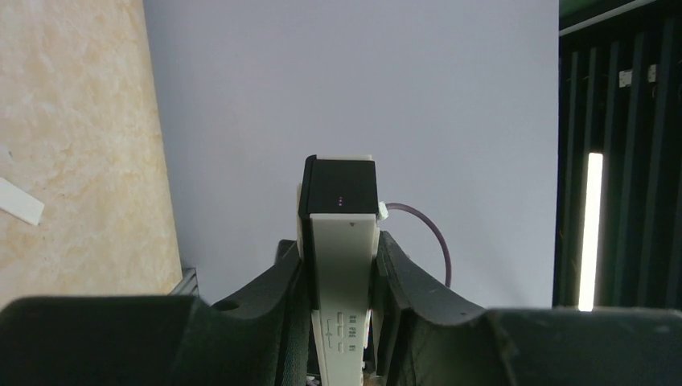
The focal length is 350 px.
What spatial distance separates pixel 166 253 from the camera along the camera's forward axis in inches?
28.24

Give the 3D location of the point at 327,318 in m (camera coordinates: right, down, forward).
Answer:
(-0.007, 0.048, 0.133)

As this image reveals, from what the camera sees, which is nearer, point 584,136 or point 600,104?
point 600,104

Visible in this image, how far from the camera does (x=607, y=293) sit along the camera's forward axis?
2.24 metres

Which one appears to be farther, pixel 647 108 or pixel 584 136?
pixel 584 136

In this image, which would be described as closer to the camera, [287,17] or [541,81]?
[287,17]

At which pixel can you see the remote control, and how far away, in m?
[343,237], 0.104 m

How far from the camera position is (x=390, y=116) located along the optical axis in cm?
83.0

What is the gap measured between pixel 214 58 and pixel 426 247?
678 millimetres

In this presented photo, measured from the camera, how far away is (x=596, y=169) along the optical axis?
2134mm

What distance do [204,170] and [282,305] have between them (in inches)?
31.74

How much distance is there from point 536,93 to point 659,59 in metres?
1.49

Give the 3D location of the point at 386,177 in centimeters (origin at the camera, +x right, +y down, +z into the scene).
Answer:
(9.7, -3.9, 85.4)

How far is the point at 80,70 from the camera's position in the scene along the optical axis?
1.592 feet

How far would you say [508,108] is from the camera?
0.85 meters

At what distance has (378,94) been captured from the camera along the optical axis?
2.691 ft

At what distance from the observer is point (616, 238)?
2.10m

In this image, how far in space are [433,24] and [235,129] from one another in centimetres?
52.0
